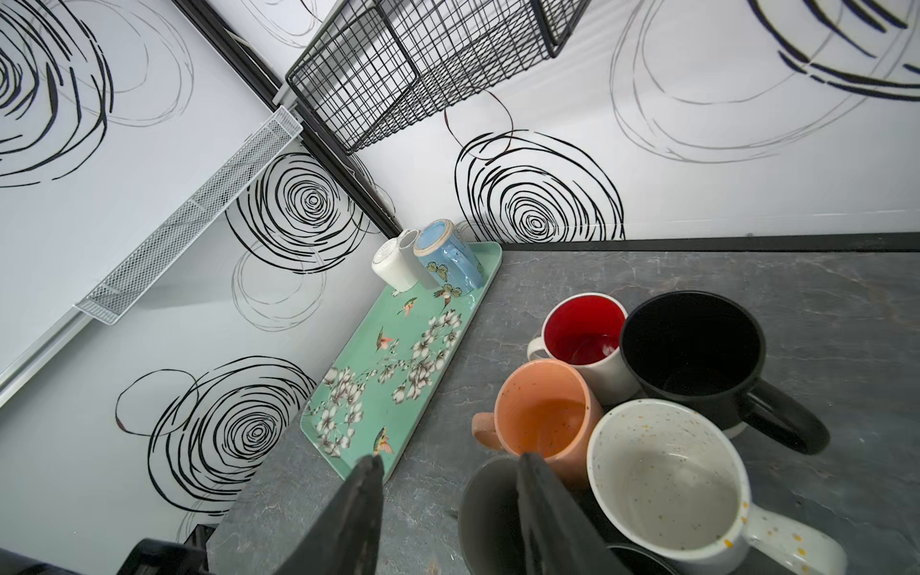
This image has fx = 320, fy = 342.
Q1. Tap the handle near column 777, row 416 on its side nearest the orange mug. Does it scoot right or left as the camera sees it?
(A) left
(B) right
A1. B

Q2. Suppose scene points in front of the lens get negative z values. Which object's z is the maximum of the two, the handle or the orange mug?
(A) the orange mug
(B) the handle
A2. B

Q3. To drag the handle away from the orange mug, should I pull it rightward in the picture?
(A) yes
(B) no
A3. A

